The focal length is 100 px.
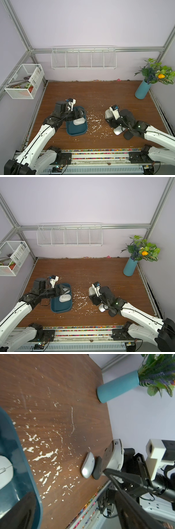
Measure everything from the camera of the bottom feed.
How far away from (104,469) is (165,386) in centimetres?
48.2

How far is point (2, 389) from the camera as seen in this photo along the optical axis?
194mm

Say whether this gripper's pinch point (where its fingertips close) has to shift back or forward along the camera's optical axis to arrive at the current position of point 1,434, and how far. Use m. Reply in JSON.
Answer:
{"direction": "forward", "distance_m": 0.074}

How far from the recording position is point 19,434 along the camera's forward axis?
0.698ft

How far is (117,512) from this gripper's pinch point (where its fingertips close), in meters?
0.04

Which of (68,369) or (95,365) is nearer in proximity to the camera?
(68,369)

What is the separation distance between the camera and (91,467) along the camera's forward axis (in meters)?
0.42

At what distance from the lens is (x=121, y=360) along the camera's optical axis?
0.70 metres

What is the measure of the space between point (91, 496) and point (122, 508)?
38.1 cm

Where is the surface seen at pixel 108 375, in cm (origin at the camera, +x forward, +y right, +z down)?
(74.4, 14.6, -45.0)

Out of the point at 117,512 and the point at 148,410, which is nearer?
the point at 117,512

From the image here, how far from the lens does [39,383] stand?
0.909ft

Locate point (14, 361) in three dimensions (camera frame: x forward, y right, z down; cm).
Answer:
(22.2, -18.5, -19.0)

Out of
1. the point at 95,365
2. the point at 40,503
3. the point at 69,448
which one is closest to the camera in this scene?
the point at 40,503

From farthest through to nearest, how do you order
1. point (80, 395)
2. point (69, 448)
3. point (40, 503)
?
point (80, 395)
point (69, 448)
point (40, 503)

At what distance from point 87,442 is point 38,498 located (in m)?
0.31

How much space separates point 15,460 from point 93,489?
358 millimetres

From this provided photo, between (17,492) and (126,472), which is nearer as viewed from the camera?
(17,492)

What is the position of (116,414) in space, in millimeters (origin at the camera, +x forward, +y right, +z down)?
(730, 196, -180)

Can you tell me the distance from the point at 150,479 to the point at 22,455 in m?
0.27

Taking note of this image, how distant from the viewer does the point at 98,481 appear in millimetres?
492

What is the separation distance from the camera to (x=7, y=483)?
16.8 cm

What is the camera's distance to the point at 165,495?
0.891ft

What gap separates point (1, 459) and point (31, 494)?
139mm

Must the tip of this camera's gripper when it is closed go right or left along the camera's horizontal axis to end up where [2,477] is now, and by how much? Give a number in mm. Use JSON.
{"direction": "left", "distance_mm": 141}

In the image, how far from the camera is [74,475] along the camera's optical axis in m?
0.36

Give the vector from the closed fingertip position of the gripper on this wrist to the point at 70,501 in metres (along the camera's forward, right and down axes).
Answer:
(0.233, -0.045, 0.140)
